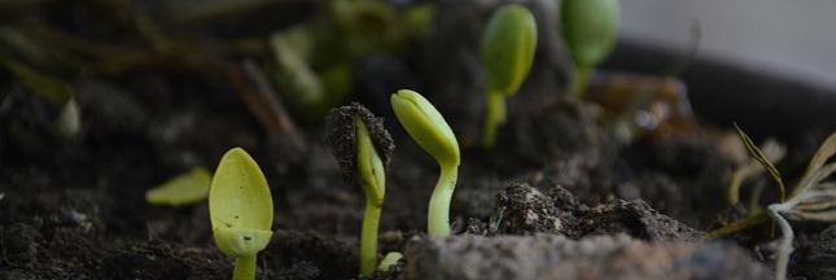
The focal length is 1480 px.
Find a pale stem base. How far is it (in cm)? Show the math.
Pixel: (442, 201)
Endpoints: (434, 235), (450, 166)
Size in the image = sqrt((450 - 434)^2 + (235 - 166)^2) = 71 px
Real size: about 1.6 cm
Distance from the camera = focal length * real size / size in the image = 1480 * 1.6 / 71 = 33.4 cm
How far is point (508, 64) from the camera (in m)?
0.423
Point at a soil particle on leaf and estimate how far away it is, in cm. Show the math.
Pixel: (348, 136)
Endpoints: (329, 112), (388, 165)
Size in the image = sqrt((388 - 329)^2 + (165 - 112)^2) = 79 px
Real size: about 1.8 cm
Distance from the camera = focal length * real size / size in the image = 1480 * 1.8 / 79 = 33.7 cm
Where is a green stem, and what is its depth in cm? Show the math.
Pixel: (370, 239)
Endpoints: (367, 274), (372, 202)
Size in the image = sqrt((372 - 367)^2 + (274 - 202)^2) = 72 px
Real size: about 1.7 cm
Distance from the camera = focal length * real size / size in the image = 1480 * 1.7 / 72 = 34.9 cm
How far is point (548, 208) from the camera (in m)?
0.334
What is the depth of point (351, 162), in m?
0.336
